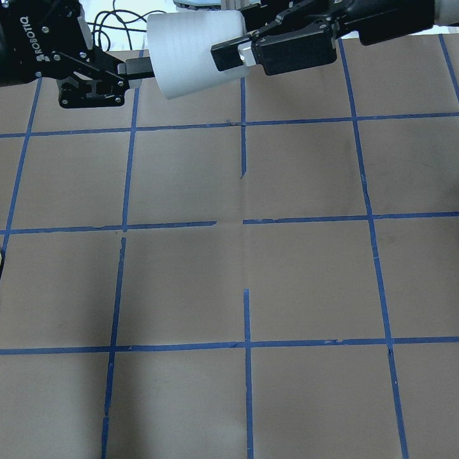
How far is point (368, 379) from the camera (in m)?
0.750
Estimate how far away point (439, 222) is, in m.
0.861
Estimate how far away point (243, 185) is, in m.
0.915
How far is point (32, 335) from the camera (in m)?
0.811
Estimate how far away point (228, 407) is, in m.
0.742
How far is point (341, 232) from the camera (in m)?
0.864
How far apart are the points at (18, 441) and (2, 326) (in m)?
0.205
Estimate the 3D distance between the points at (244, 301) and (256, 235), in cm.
13.3
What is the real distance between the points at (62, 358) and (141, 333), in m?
0.146
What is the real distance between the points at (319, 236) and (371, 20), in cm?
55.1
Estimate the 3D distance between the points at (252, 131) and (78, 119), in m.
0.398
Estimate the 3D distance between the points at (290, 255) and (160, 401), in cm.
34.7
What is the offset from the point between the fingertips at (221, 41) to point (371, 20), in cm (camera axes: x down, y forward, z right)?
1.2, -6.8, 11.8
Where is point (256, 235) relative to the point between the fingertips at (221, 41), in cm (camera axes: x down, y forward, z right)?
18.6, 45.7, 5.4
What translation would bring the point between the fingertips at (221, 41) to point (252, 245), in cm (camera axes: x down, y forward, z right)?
20.6, 45.0, 4.7
